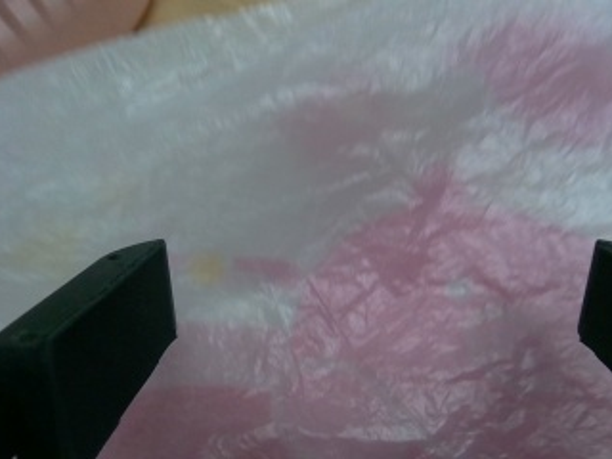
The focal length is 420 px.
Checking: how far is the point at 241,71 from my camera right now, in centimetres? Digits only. 16.6
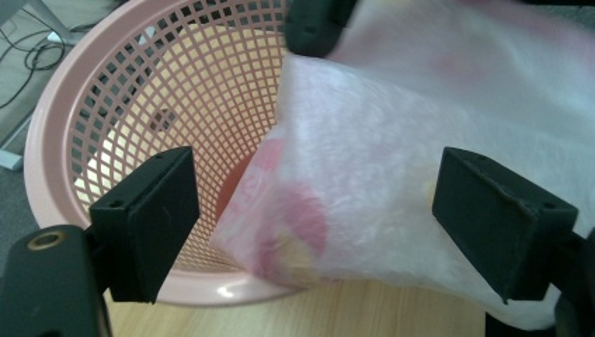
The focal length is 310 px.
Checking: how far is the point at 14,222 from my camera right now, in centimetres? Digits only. 120.2
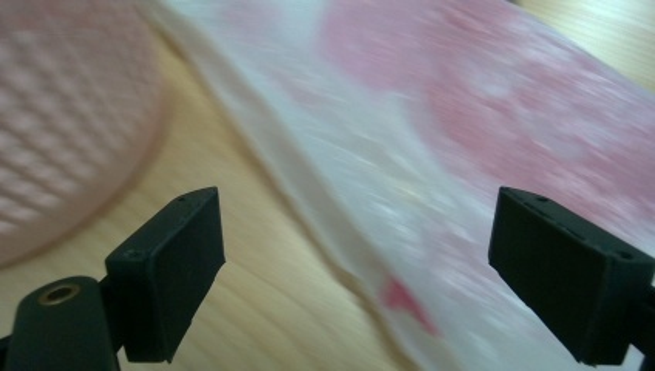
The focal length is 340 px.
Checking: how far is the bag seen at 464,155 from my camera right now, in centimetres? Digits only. 19.9
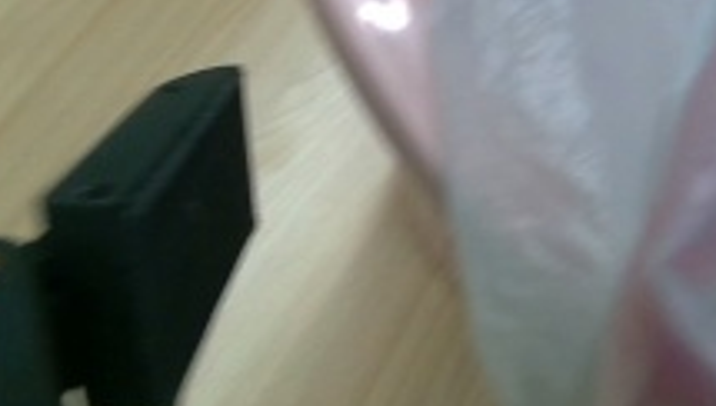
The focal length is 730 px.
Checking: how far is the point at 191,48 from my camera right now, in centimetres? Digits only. 36.0
